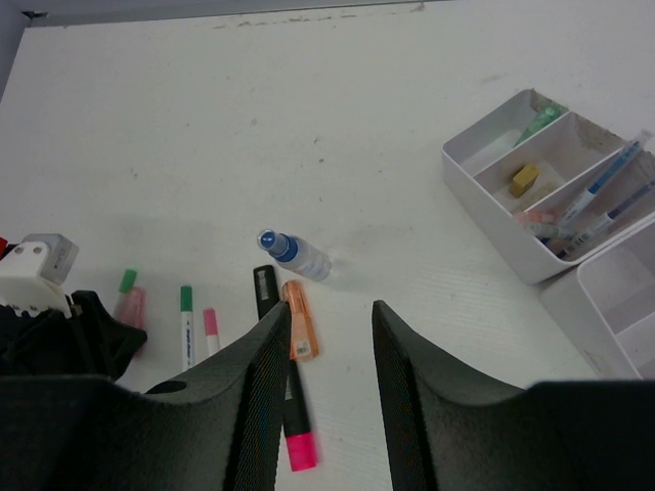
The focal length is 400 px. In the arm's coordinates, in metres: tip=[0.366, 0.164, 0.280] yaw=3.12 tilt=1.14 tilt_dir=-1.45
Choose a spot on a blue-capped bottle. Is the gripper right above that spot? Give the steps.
Blue-capped bottle: pixel (294, 255)
Where the gripper would land: (412, 331)
Offset right in the picture ≈ -0.087 m
Offset up in the picture ≈ 0.062 m
Picture right, in the arm's axes = (cos(yaw), sin(yaw)) = (cos(3.12), sin(3.12)) = (-1.000, 0.022)
Picture up, in the arm's axes = (-sin(yaw), cos(yaw)) = (-0.022, -1.000)
Move = offset right × picture right + offset up × picture up = -0.087 × (-1.000, 0.022) + 0.062 × (-0.022, -1.000) = (0.086, -0.064) m
New position = tip + move = (0.366, 0.164) + (0.086, -0.064) = (0.452, 0.100) m
Distance to move = √(0.086² + (-0.064)²) = 0.107 m
Lined up (within 0.02 m)? 0.107 ≥ 0.02, so no
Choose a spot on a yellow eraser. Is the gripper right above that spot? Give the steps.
Yellow eraser: pixel (526, 176)
Where the gripper would land: (412, 331)
Offset right in the picture ≈ 0.113 m
Offset up in the picture ≈ 0.136 m
Picture right, in the arm's axes = (cos(yaw), sin(yaw)) = (cos(3.12), sin(3.12)) = (-1.000, 0.022)
Picture up, in the arm's axes = (-sin(yaw), cos(yaw)) = (-0.022, -1.000)
Move = offset right × picture right + offset up × picture up = 0.113 × (-1.000, 0.022) + 0.136 × (-0.022, -1.000) = (-0.116, -0.134) m
New position = tip + move = (0.366, 0.164) + (-0.116, -0.134) = (0.250, 0.030) m
Distance to move = √((-0.116)² + (-0.134)²) = 0.177 m
Lined up (within 0.02 m)? 0.177 ≥ 0.02, so no
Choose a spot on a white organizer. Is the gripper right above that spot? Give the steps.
White organizer: pixel (571, 150)
Where the gripper would land: (412, 331)
Offset right in the picture ≈ 0.148 m
Offset up in the picture ≈ 0.148 m
Picture right, in the arm's axes = (cos(yaw), sin(yaw)) = (cos(3.12), sin(3.12)) = (-1.000, 0.022)
Picture up, in the arm's axes = (-sin(yaw), cos(yaw)) = (-0.022, -1.000)
Move = offset right × picture right + offset up × picture up = 0.148 × (-1.000, 0.022) + 0.148 × (-0.022, -1.000) = (-0.151, -0.145) m
New position = tip + move = (0.366, 0.164) + (-0.151, -0.145) = (0.215, 0.019) m
Distance to move = √((-0.151)² + (-0.145)²) = 0.209 m
Lined up (within 0.02 m)? 0.209 ≥ 0.02, so no
